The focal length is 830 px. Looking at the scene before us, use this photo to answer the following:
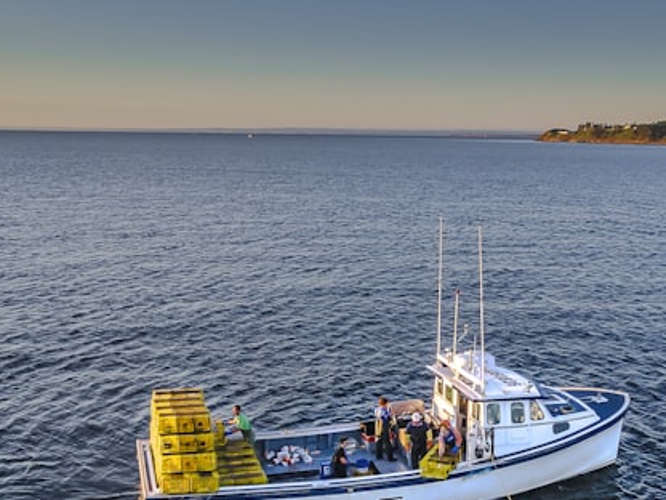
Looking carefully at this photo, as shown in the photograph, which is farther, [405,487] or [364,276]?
[364,276]

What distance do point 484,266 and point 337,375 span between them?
33.2m

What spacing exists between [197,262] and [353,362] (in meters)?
30.0

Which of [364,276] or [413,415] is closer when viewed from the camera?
[413,415]

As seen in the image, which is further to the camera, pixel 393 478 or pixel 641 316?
pixel 641 316

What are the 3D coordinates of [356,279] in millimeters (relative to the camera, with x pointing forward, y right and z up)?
(62403, 1811, -2276)

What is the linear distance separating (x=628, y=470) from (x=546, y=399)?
478cm

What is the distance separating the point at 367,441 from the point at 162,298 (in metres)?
29.6

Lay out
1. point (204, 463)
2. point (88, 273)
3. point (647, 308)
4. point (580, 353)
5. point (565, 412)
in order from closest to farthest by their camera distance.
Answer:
point (204, 463)
point (565, 412)
point (580, 353)
point (647, 308)
point (88, 273)

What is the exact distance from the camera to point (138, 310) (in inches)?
2079

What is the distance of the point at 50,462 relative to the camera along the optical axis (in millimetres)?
30510

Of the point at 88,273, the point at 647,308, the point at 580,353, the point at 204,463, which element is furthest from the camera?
the point at 88,273

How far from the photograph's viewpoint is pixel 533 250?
77404 millimetres

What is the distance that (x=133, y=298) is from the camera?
5589 centimetres

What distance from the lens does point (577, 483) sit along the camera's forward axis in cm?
2939

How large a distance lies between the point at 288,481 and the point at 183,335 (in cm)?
2110

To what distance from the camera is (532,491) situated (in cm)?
2877

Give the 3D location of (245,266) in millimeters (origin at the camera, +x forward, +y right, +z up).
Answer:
(66963, -6926, -1402)

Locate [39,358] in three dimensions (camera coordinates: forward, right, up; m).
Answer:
(42.30, -14.70, -5.46)

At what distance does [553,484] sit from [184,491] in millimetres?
13033

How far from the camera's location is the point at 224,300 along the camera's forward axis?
182 feet

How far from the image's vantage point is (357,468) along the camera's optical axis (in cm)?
2771

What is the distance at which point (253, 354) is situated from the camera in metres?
43.6
